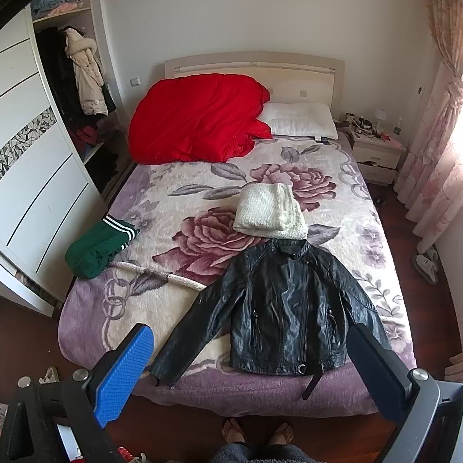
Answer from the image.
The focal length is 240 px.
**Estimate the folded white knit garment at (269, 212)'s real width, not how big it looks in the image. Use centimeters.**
About 25.3 centimeters, judging by the image.

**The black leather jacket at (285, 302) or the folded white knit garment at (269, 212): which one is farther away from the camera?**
Probably the folded white knit garment.

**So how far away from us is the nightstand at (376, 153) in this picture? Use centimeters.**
The camera is 141.1 centimeters from the nightstand at (376, 153).

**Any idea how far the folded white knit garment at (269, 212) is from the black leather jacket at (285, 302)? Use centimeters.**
About 34.5 centimeters apart.

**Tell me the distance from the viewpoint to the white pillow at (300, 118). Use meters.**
The camera is 1.327 meters from the white pillow at (300, 118).

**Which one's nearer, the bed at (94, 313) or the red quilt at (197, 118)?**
The bed.

